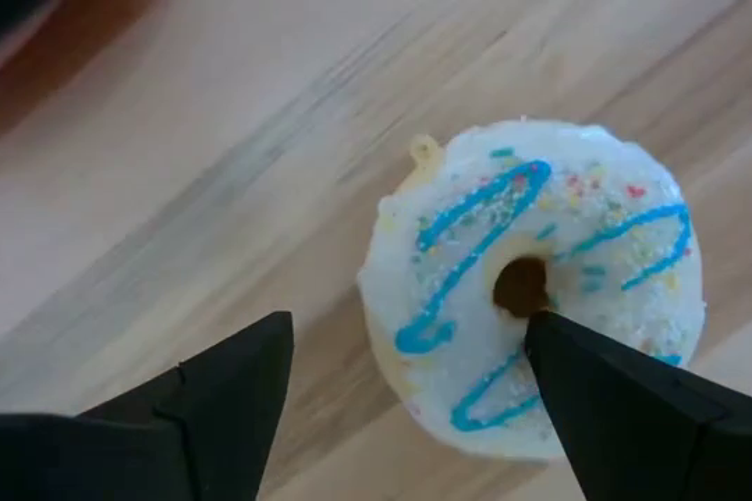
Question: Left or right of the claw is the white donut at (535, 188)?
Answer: right

